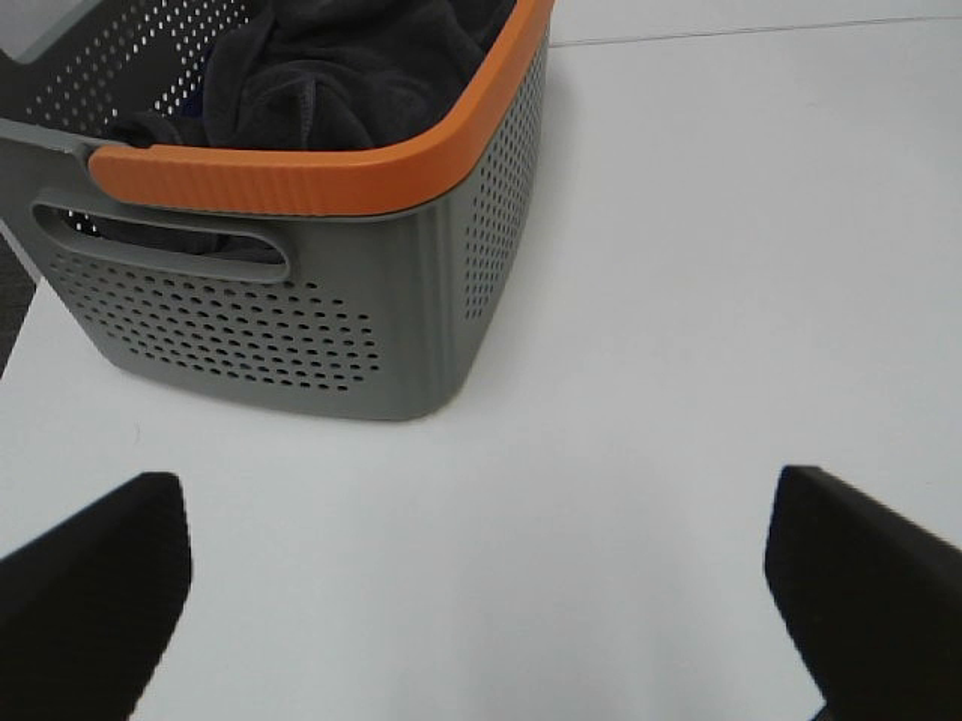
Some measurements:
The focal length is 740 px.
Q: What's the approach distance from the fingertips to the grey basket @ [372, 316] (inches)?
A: 8.8 in
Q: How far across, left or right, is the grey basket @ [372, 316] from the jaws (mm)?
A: Left: 46 mm
